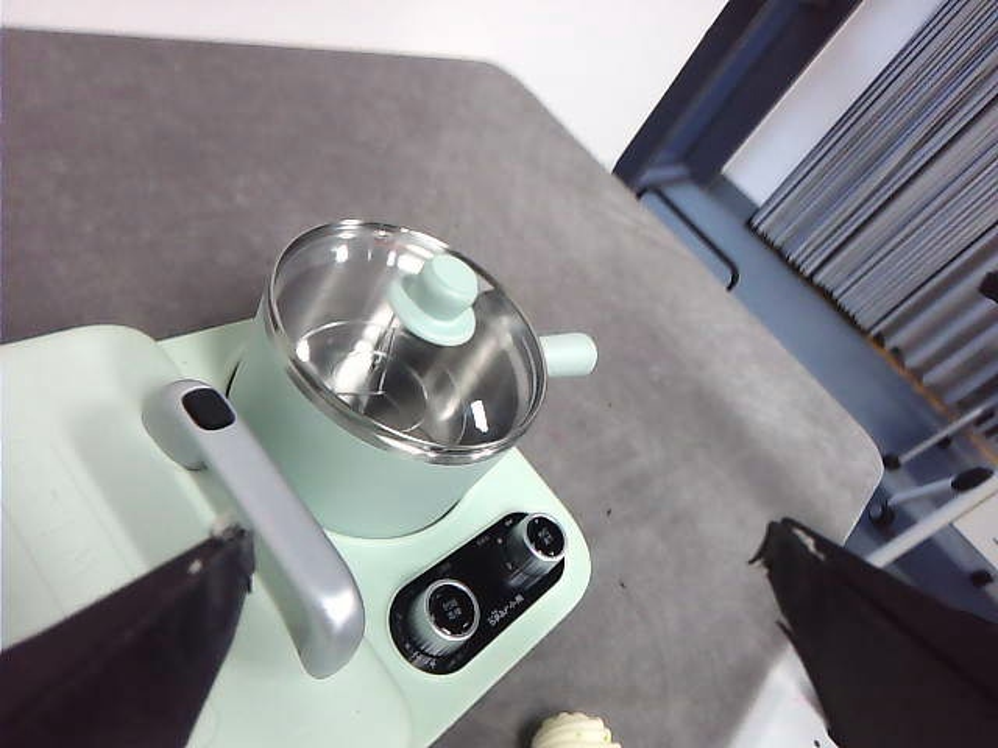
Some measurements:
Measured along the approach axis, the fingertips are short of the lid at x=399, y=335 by 0.262 metres.
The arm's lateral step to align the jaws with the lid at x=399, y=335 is 0.061 metres to the left.
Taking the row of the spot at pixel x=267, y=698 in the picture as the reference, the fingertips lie above it.
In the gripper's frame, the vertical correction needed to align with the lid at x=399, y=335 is 0.044 metres down.
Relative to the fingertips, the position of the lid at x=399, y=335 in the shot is higher.
